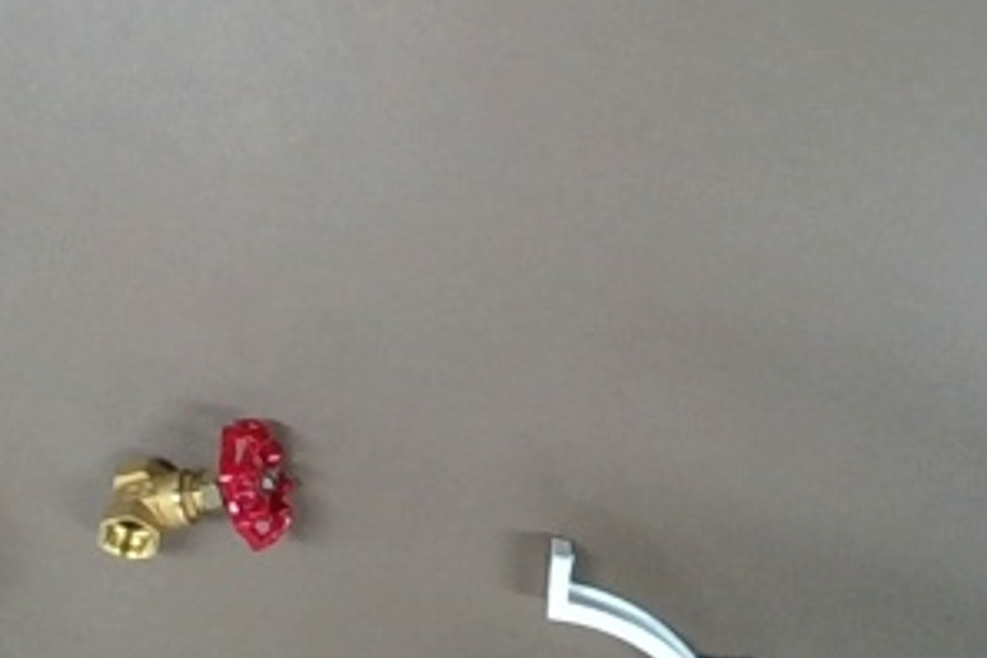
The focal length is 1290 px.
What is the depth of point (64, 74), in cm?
53.7
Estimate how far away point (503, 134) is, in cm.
52.3
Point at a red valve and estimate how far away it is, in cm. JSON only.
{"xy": [260, 490], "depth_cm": 49.8}
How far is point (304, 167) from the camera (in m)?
0.531
